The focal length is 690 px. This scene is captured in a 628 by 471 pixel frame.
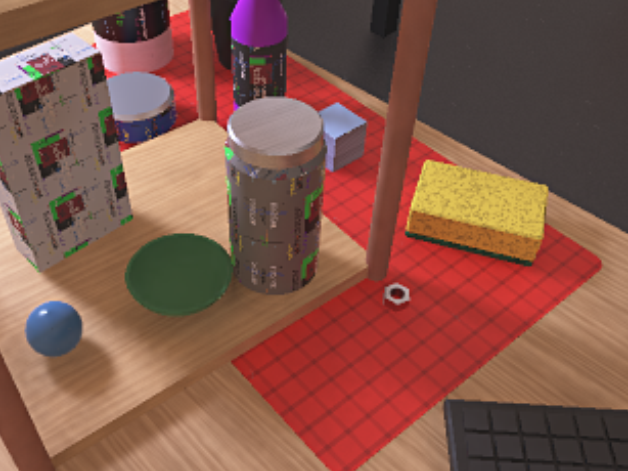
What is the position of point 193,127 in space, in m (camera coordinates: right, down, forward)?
(-0.122, -0.108, 0.694)

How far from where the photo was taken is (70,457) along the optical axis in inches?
17.87

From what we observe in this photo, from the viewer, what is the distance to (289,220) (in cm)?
48.3

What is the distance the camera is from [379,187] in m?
0.513

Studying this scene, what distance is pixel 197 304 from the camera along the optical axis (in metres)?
0.529

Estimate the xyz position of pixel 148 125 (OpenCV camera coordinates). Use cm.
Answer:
(-16.5, -10.9, 68.1)

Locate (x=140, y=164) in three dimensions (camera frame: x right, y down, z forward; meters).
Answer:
(-0.165, -0.067, 0.650)

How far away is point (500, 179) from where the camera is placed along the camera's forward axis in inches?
24.63

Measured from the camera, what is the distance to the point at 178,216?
23.75 inches

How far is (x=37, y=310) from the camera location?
47.5cm

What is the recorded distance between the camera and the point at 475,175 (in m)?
0.628

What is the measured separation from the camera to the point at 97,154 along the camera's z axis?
0.528 meters
